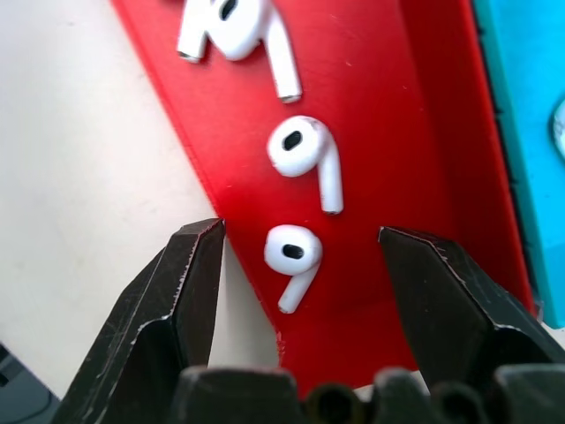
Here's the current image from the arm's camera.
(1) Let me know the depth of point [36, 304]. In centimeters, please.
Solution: 11.5 centimeters
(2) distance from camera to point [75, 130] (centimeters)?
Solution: 10.1 centimeters
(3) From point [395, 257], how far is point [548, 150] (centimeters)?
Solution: 4.3 centimeters
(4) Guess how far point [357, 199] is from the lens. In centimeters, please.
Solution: 10.0 centimeters
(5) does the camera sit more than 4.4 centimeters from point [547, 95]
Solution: yes
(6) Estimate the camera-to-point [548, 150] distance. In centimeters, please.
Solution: 8.0 centimeters
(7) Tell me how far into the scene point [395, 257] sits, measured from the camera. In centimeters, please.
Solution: 9.2 centimeters
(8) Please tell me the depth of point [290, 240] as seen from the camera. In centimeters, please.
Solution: 9.8 centimeters
